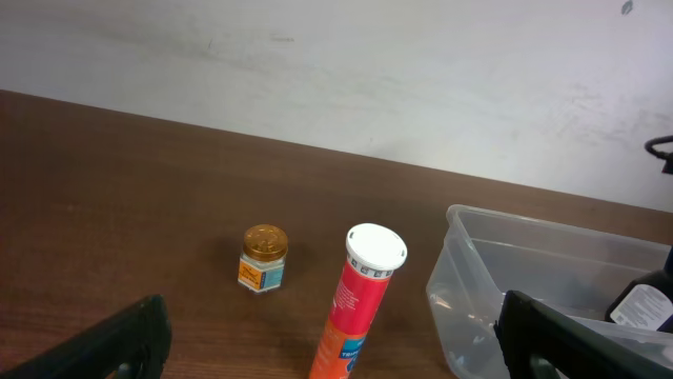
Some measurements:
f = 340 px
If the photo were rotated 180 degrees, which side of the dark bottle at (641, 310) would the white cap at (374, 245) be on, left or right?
right
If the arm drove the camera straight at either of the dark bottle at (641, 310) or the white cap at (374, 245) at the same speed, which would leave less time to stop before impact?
the white cap
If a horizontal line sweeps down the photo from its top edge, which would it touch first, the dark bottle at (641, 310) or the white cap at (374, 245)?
the white cap
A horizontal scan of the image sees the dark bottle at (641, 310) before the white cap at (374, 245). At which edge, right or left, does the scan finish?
left
